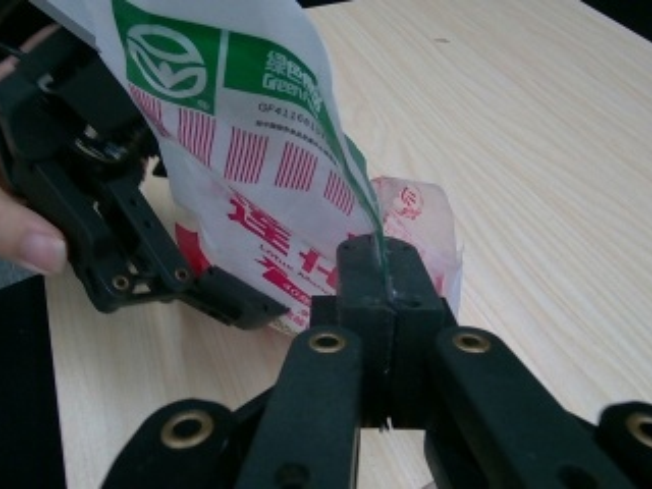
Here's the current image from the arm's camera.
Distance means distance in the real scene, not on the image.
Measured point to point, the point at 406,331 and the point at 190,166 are 9 centimetres apart.
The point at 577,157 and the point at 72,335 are 37 centimetres apart.
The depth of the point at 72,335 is 24 centimetres.
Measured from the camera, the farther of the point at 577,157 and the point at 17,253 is the point at 577,157.
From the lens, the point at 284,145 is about 10 centimetres away.
